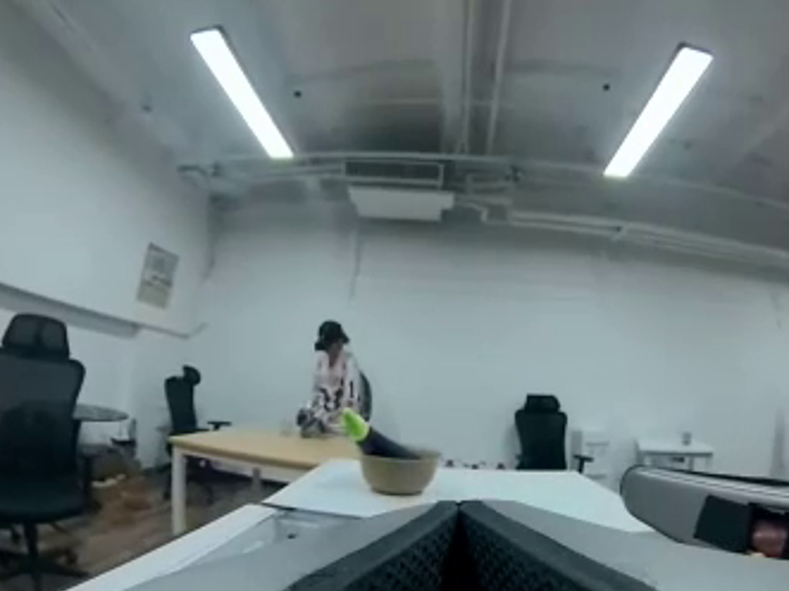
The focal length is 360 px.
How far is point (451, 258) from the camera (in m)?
3.670
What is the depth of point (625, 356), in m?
3.486
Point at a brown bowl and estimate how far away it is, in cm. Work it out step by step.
Pixel: (387, 475)
Opposite edges: (365, 478), (436, 469)
Apparent span = √((436 − 365)² + (478 − 469)²) = 72 px
True span ≈ 8.9 cm
Depth = focal length × true span ÷ apparent span = 360 × 8.9 ÷ 72 = 44.5 cm
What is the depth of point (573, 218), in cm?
314.9
